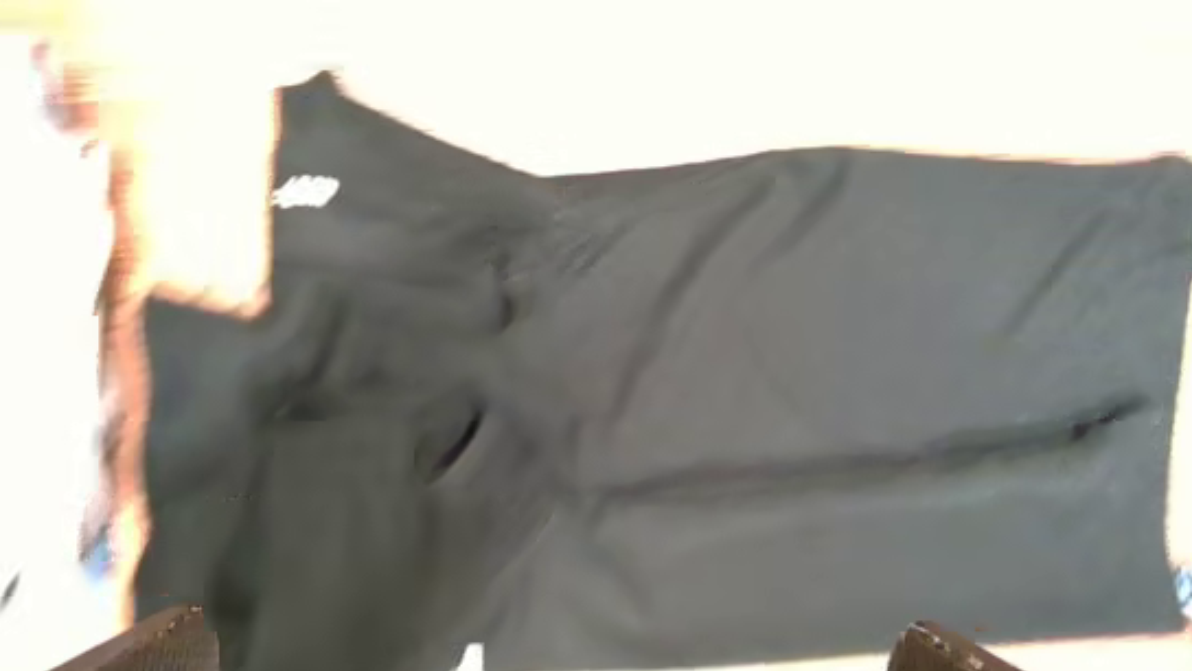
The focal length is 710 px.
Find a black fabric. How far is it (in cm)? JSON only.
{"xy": [717, 413], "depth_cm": 40.8}
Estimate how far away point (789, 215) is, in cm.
40.6
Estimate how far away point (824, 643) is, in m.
0.423
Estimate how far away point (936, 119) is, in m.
0.415
